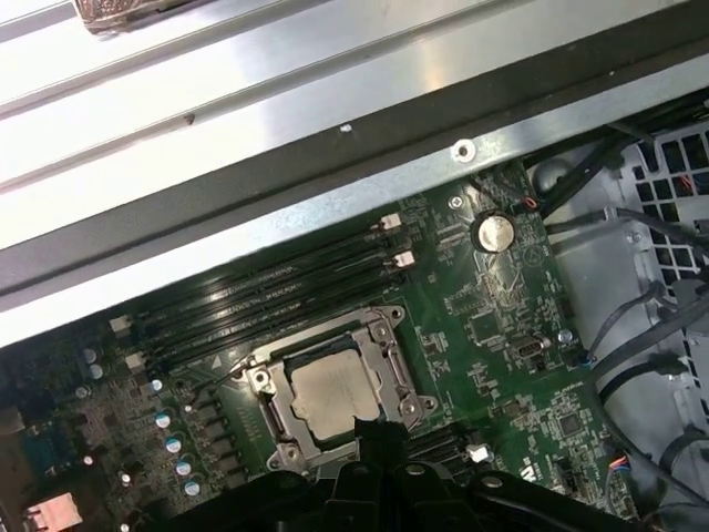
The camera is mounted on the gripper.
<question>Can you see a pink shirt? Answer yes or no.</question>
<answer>No</answer>
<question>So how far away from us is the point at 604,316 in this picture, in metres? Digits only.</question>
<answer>0.273</answer>
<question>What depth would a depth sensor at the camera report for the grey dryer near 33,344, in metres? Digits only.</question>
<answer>Not in view</answer>
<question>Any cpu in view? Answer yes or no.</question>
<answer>Yes</answer>
